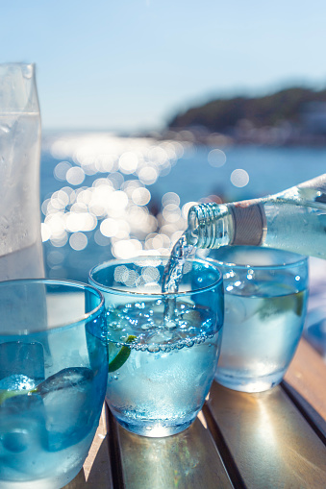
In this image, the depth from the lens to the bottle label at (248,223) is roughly 464 millimeters.
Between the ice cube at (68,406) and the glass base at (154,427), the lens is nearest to the ice cube.
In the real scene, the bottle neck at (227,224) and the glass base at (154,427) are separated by 134 millimeters, point to point.
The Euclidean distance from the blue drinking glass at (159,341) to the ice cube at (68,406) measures 76 millimeters.
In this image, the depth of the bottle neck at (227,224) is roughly 461 millimeters.
